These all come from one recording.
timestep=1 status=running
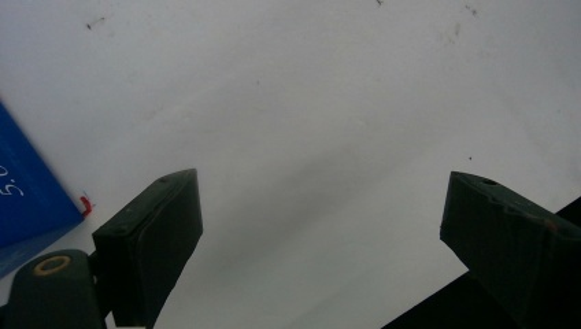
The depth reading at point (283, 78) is 6 inches.
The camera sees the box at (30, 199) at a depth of 5 inches.
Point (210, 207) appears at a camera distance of 6 inches.
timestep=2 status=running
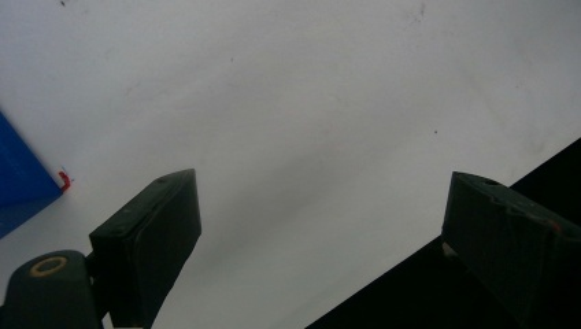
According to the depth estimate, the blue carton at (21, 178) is 5 inches from the camera.
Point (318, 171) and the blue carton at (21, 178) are 6 inches apart.
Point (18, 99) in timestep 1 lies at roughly 6 inches from the camera.
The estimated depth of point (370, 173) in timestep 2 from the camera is 7 inches.
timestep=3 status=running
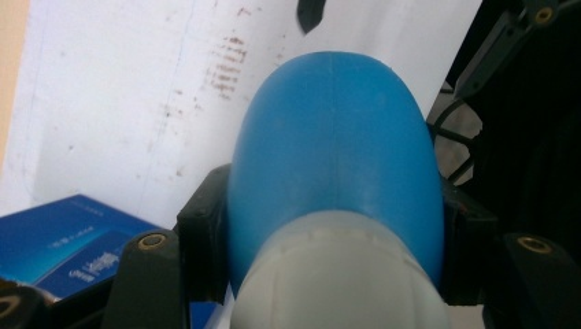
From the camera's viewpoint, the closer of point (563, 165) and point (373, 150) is point (373, 150).
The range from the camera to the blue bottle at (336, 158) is 3 inches.
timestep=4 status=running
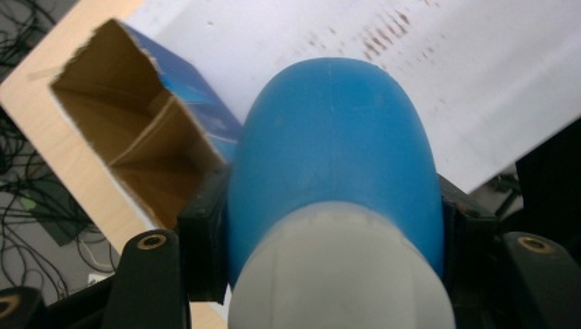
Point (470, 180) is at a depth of 16 inches.
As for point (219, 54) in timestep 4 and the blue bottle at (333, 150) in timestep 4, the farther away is point (219, 54) in timestep 4.
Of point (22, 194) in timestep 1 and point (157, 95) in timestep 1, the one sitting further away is point (157, 95) in timestep 1.
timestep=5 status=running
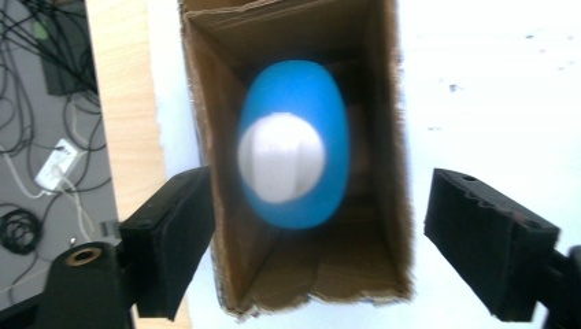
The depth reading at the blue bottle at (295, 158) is 4 inches.
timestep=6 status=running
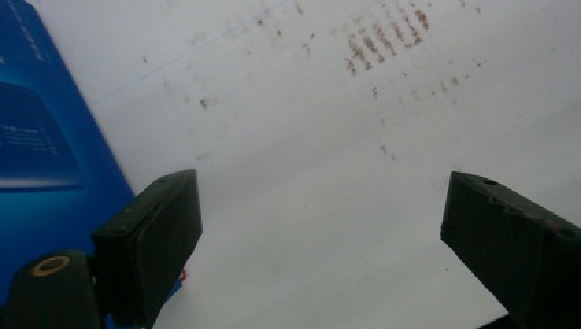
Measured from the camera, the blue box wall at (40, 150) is 6 inches away.
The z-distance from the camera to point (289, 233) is 9 inches.
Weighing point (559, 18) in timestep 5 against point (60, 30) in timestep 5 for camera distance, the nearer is point (559, 18) in timestep 5.
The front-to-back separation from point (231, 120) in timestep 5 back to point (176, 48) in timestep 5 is 6 inches.
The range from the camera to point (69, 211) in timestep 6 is 6 inches.
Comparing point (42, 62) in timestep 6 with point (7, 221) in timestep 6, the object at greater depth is point (42, 62) in timestep 6.
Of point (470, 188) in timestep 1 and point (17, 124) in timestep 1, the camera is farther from point (17, 124) in timestep 1.
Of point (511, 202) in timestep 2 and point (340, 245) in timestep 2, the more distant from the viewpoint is point (340, 245) in timestep 2.
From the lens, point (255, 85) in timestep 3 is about 14 inches away.
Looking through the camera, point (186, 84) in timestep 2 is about 6 inches away.
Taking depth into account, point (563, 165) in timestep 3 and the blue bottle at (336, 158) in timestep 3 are 17 inches apart.
